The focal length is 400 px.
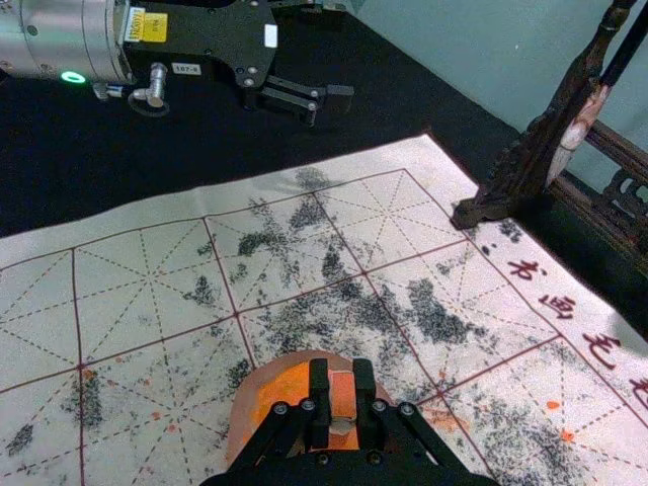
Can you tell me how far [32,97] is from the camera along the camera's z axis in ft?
1.443

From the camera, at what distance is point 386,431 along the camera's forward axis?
0.126m

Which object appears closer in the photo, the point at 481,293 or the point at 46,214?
the point at 481,293

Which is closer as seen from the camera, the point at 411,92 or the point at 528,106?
the point at 528,106

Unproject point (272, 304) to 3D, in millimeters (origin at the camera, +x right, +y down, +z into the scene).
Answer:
(-34, 43, 278)

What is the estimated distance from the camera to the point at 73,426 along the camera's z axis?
0.218 metres

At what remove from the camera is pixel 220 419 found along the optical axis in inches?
8.88

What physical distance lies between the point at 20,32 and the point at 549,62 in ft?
1.436

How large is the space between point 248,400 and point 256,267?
0.345 feet

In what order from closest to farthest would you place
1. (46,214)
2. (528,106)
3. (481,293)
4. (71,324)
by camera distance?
(71,324), (481,293), (46,214), (528,106)

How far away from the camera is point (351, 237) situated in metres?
0.324

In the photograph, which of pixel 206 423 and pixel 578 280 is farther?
pixel 578 280

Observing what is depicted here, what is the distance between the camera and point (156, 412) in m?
0.225

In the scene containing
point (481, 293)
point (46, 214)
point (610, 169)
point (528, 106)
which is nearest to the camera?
point (481, 293)

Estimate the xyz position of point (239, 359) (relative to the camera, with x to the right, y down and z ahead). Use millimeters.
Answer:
(-52, 74, 250)

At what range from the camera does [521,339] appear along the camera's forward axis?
0.874ft

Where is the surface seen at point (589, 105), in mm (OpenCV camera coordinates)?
(164, -84, 242)

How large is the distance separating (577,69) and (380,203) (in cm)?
16.9

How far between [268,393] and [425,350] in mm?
105

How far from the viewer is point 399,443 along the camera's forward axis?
119 mm

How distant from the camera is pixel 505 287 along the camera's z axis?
29.7cm

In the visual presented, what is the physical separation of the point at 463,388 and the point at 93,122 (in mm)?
426

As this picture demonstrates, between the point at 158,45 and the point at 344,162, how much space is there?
0.196 m
